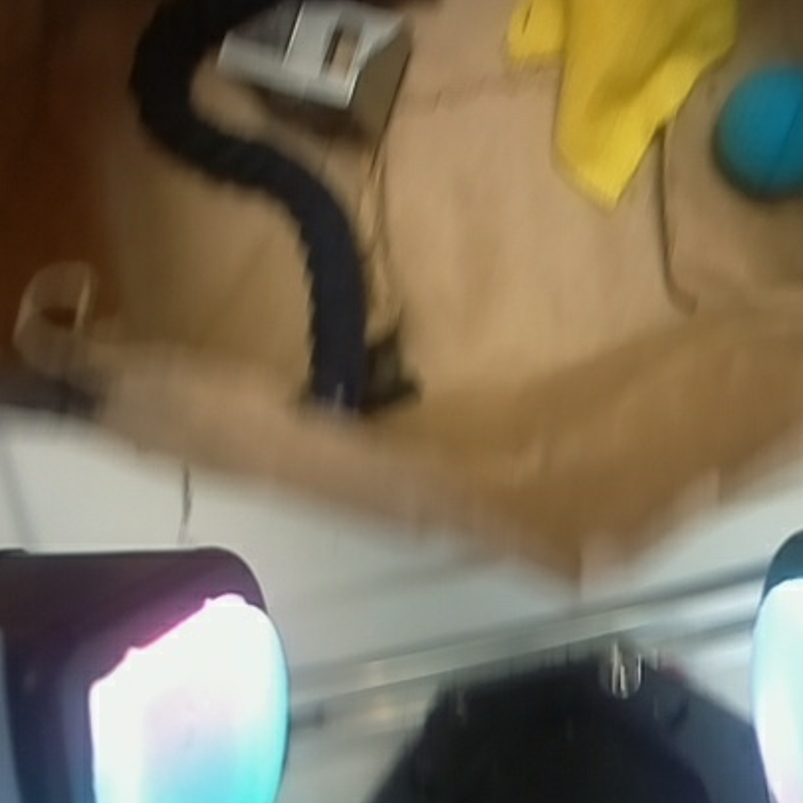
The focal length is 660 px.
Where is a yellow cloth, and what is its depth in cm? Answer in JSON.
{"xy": [631, 0], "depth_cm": 20.4}
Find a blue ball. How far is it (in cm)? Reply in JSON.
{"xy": [780, 125], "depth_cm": 21.3}
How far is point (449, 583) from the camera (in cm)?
24.0
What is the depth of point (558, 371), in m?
0.235
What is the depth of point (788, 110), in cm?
21.1
